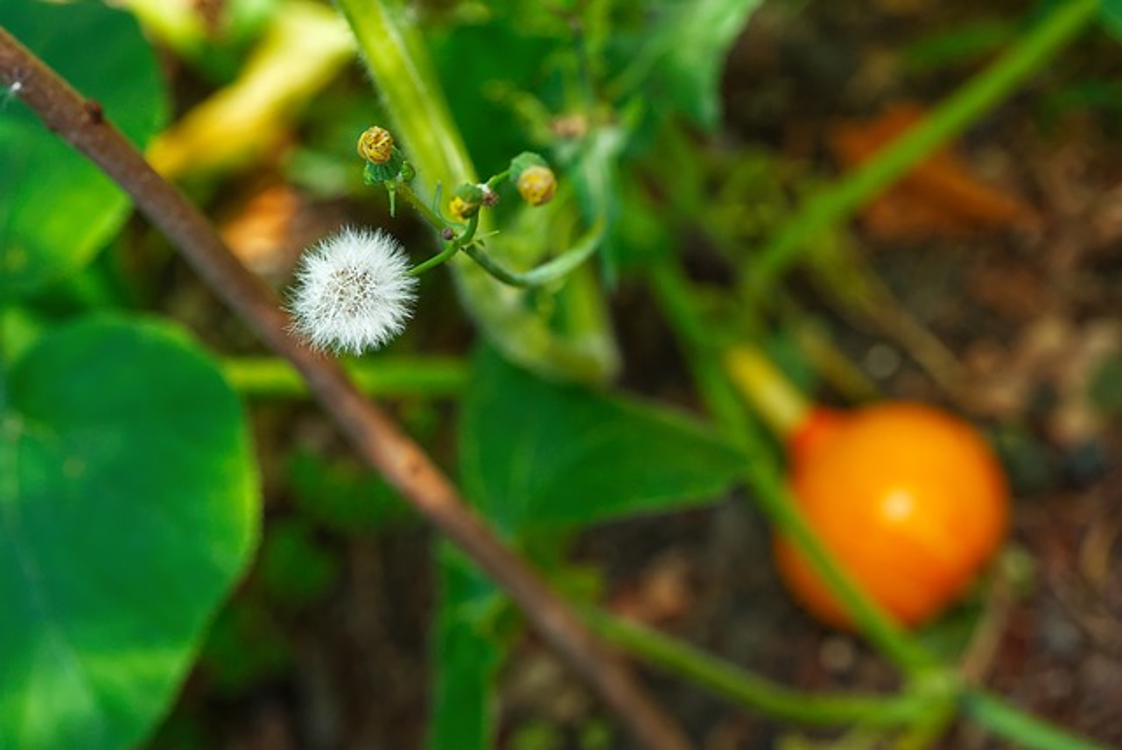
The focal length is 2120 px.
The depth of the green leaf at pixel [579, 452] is 639 millimetres.
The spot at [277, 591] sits 748 millimetres from the camera.
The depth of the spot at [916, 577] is 683 millimetres.
